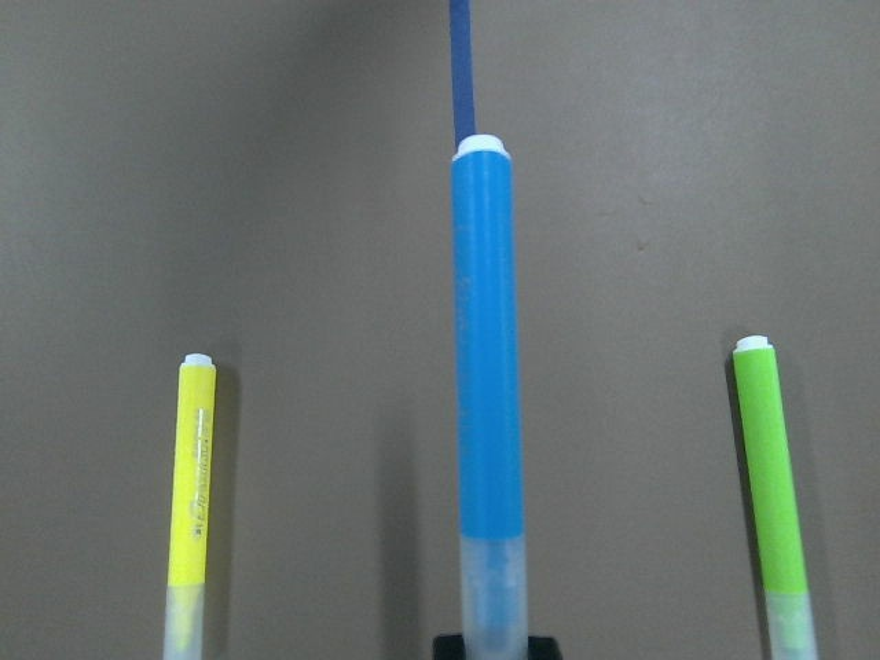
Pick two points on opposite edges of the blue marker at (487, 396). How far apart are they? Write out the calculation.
Real size ≈ 1.4 cm
Endpoints: (457, 398), (517, 396)
Apparent size = √((517 − 457)² + (398 − 396)²) = 60 px
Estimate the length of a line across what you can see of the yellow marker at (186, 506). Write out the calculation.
Real size ≈ 1.6 cm
Endpoints: (171, 506), (210, 508)
Apparent size = √((210 − 171)² + (508 − 506)²) = 39 px
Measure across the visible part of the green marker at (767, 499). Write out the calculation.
Real size ≈ 1.5 cm
Endpoints: (753, 501), (795, 496)
Apparent size = √((795 − 753)² + (501 − 496)²) = 42 px
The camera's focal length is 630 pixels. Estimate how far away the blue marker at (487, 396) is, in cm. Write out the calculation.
Distance = focal length × real size ÷ apparent size = 630 × 1.4 ÷ 60 = 14.7 cm
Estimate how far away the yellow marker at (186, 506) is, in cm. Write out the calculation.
Distance = focal length × real size ÷ apparent size = 630 × 1.6 ÷ 39 = 25.8 cm
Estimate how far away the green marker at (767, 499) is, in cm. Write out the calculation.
Distance = focal length × real size ÷ apparent size = 630 × 1.5 ÷ 42 = 22.5 cm
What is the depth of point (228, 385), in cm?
29.2
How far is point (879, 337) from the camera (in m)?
0.260
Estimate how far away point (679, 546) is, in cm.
25.1
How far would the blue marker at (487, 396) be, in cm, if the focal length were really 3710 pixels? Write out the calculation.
Distance = focal length × real size ÷ apparent size = 3710 × 1.4 ÷ 60 = 86.6 cm
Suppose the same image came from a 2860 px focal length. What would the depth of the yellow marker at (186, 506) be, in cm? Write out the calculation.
Distance = focal length × real size ÷ apparent size = 2860 × 1.6 ÷ 39 = 117.3 cm
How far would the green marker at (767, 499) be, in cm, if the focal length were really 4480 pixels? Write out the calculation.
Distance = focal length × real size ÷ apparent size = 4480 × 1.5 ÷ 42 = 160.0 cm
